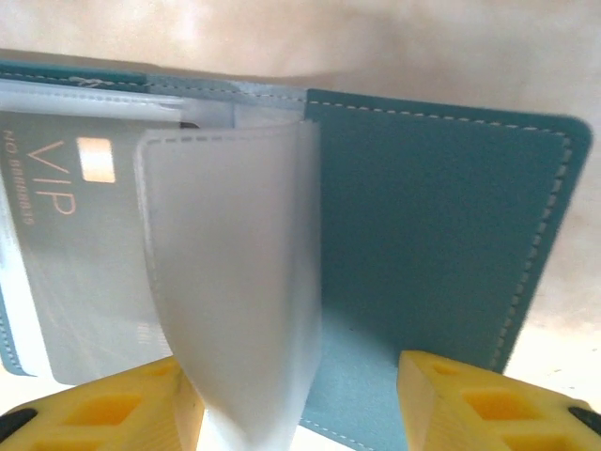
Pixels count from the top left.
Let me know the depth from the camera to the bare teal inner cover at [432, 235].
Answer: 8.4 cm
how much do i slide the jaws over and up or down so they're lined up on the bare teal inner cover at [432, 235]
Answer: right by 2.9 cm, up by 3.5 cm
